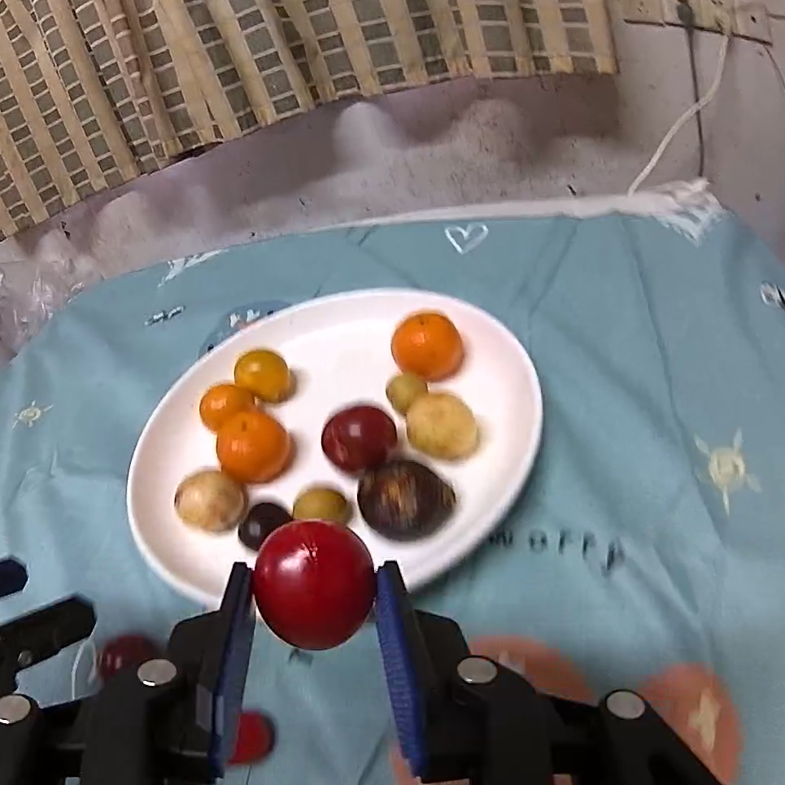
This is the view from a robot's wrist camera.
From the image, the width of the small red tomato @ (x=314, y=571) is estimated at 3 centimeters.
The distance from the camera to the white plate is 37 centimeters.
